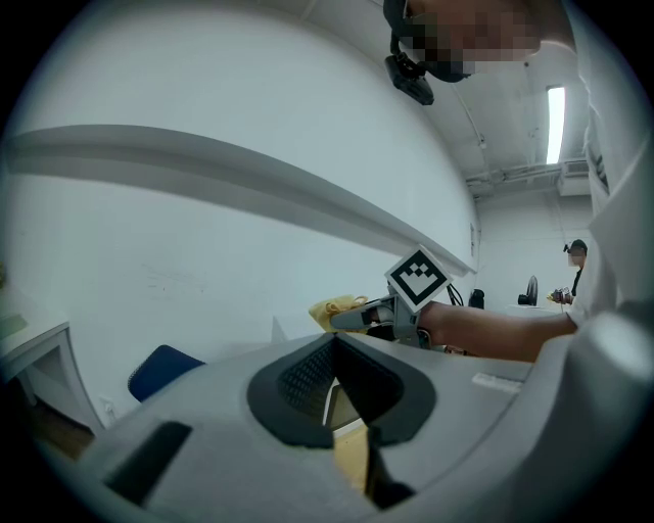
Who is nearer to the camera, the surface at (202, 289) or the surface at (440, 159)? the surface at (202, 289)
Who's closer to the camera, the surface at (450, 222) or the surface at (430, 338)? the surface at (430, 338)
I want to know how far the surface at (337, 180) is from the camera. 55.3 cm
